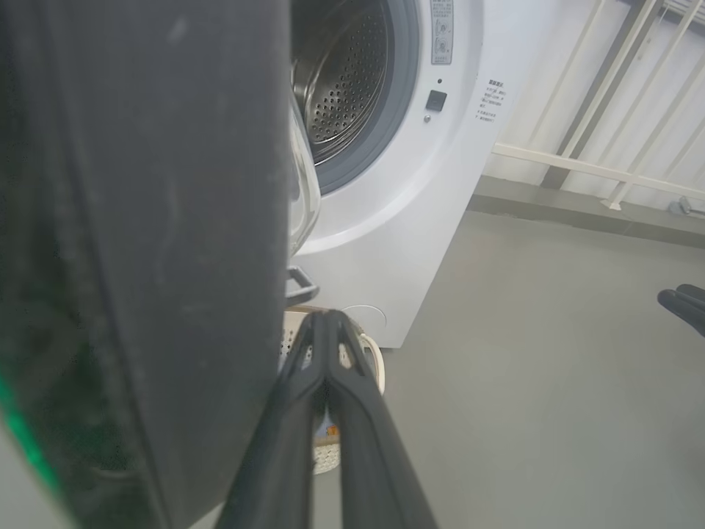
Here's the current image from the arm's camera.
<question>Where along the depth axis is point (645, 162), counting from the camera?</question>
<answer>1.359 m or so.</answer>
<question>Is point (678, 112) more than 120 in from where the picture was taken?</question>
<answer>no</answer>
